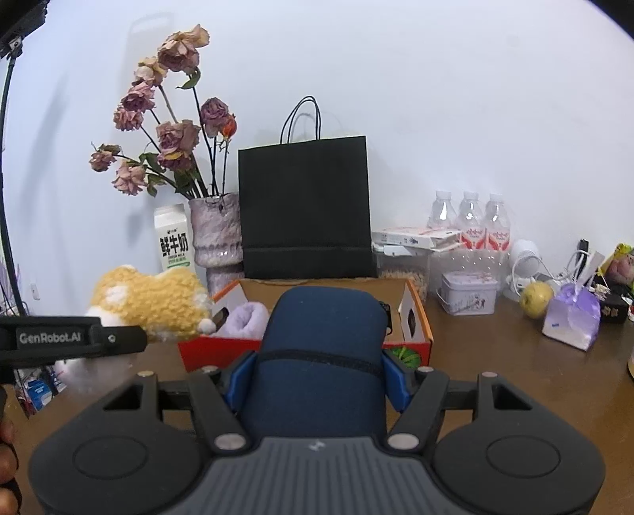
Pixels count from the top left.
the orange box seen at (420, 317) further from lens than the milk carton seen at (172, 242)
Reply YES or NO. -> NO
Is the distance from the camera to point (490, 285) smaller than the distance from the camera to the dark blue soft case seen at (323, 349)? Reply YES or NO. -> NO
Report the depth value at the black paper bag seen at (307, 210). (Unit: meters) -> That's 0.525 m.
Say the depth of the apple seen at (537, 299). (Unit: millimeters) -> Roughly 425 mm from the viewpoint.
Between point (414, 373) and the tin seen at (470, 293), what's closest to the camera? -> That would be point (414, 373).
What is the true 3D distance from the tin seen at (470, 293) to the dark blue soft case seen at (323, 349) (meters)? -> roughly 0.461 m
